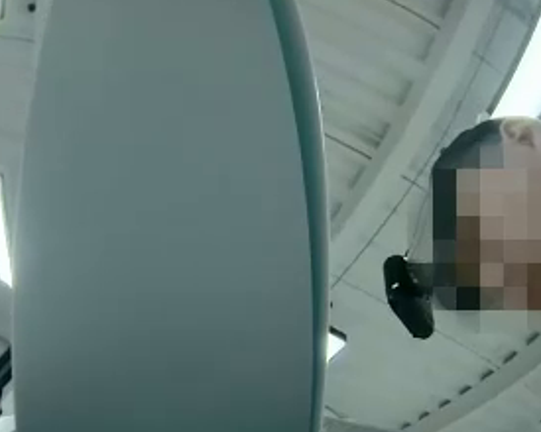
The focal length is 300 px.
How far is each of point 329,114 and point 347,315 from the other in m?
1.361

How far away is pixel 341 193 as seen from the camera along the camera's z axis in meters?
1.795

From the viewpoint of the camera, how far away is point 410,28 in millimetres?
1405

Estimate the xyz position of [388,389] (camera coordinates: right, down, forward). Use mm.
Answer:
(1137, 1479, 2462)

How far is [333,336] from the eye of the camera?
1.776m

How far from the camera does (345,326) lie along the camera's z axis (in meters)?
2.209

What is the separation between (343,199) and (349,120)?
43.7 cm

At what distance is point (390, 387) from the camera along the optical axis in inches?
96.36

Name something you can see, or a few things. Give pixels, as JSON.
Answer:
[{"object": "folder", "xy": [168, 209]}]

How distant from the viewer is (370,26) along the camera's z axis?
1.427 metres

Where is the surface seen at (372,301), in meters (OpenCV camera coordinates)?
(0.727, 0.569, 2.082)

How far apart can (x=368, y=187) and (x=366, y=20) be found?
81.8cm

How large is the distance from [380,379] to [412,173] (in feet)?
5.812

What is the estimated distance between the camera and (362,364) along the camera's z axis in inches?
92.90

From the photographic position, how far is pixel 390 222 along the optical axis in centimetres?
182.8
